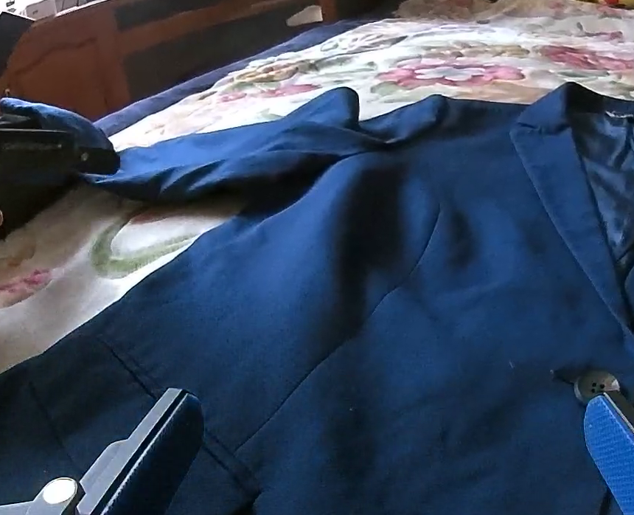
| the navy blue buttoned suit jacket located at (435, 322) vs the surface at (72, 57) nearer camera | the navy blue buttoned suit jacket located at (435, 322) |
| camera-nearest of the surface at (211, 290) and the surface at (546, 142) | the surface at (211, 290) |
| the surface at (316, 165) or the surface at (121, 351) in front | the surface at (121, 351) |
| less depth (the surface at (349, 320) vs the surface at (82, 77)) | the surface at (349, 320) |
